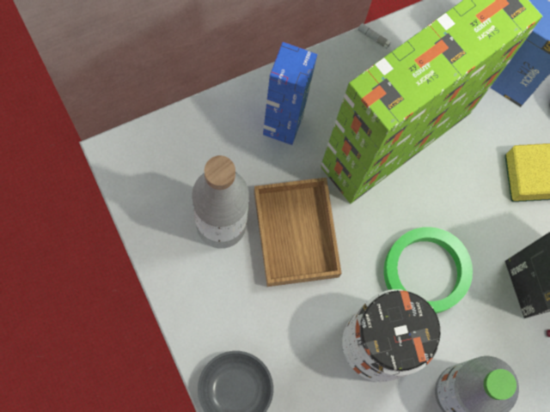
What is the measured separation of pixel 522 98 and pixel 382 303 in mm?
355

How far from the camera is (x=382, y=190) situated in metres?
1.15

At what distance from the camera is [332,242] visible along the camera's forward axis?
1.11 meters

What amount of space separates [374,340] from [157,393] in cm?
112.6

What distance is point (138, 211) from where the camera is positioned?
3.697ft

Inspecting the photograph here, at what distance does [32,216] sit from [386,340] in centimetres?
129.6

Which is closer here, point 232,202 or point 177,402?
point 232,202

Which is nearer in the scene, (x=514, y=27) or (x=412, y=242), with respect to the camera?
(x=514, y=27)

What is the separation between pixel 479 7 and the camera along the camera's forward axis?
2.969ft

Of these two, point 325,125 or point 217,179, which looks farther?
point 325,125

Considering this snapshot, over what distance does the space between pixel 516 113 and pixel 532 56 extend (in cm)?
12.9

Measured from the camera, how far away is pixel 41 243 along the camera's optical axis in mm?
2068

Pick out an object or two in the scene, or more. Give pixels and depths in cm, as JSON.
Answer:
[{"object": "tray", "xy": [296, 232], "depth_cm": 112.7}]

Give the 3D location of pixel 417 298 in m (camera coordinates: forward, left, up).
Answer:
(0.977, -0.147, -0.096)

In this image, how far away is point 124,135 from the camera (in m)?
1.15

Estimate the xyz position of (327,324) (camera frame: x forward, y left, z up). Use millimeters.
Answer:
(1105, -62, -139)

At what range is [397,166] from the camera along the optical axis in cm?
113.8

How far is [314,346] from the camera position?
109.8cm
